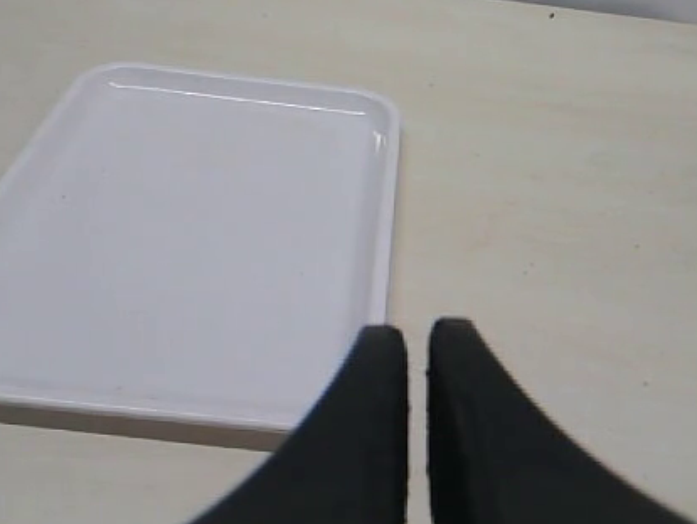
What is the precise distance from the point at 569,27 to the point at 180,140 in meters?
0.322

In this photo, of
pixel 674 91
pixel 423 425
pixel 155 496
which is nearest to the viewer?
pixel 423 425

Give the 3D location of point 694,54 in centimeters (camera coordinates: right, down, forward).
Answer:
(25.6, -15.3, 59.7)

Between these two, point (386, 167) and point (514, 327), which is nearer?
point (514, 327)

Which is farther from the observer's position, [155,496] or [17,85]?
[17,85]

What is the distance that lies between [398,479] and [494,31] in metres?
0.568

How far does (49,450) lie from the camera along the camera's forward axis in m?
0.317

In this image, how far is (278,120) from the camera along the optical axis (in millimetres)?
489

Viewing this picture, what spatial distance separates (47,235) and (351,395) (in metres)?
0.339

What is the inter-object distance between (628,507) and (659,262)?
0.369m

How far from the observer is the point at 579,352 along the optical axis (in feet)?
1.193

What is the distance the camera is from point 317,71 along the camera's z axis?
53.8 centimetres

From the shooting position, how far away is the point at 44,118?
474 millimetres

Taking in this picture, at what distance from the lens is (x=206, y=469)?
0.316 meters

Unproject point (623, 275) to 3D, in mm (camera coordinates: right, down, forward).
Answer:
(135, 7, 404)

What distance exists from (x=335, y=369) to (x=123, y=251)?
12.0 centimetres

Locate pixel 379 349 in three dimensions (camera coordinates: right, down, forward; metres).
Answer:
(0.004, 0.011, 0.107)

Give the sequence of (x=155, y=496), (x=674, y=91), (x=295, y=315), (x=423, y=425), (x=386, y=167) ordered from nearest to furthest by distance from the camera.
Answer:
(x=423, y=425) → (x=155, y=496) → (x=295, y=315) → (x=386, y=167) → (x=674, y=91)

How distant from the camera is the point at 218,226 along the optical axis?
1.359ft

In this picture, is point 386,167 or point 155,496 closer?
point 155,496

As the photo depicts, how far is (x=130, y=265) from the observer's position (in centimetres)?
38.9

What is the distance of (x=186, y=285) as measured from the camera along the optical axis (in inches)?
15.05
